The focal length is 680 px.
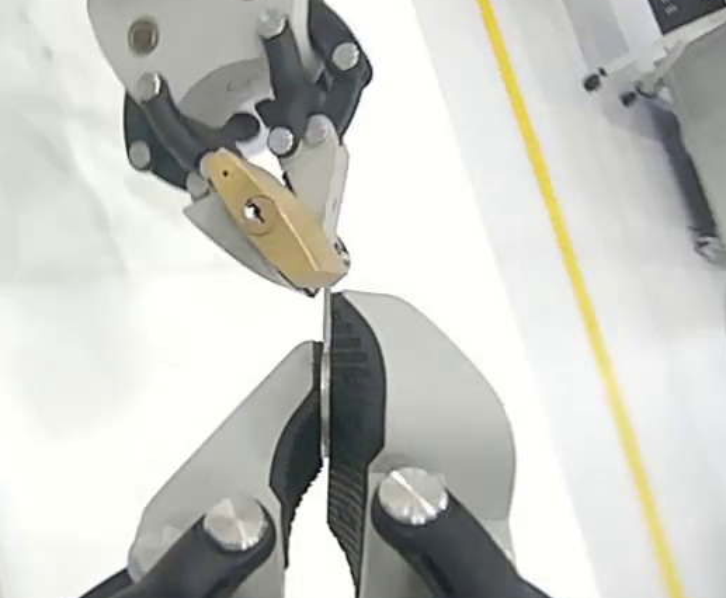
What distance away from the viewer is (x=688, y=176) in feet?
11.280

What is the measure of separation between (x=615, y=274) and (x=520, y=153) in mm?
570

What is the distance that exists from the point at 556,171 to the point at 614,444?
0.993 m

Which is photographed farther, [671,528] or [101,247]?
[671,528]

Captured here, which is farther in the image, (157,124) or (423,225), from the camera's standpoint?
(423,225)

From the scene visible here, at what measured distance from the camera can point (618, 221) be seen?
8.981 ft

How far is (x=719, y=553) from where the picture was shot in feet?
7.573

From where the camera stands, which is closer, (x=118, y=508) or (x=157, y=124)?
(x=157, y=124)

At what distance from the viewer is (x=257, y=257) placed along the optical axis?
0.209m

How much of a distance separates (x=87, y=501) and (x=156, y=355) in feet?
0.264

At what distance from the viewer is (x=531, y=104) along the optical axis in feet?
8.504

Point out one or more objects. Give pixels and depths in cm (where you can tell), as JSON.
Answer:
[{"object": "padlock", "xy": [274, 219], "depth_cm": 19.7}, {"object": "thin metal key", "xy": [326, 381]}]

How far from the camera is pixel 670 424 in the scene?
7.913 feet

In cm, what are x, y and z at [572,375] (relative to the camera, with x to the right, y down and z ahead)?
(64.2, 23.6, 209.9)

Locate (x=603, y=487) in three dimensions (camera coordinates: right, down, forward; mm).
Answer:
(704, 549, 1987)

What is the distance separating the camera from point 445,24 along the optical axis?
238.2cm

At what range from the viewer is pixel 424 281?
1.640 ft

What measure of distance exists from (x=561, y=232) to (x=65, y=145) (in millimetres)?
2206
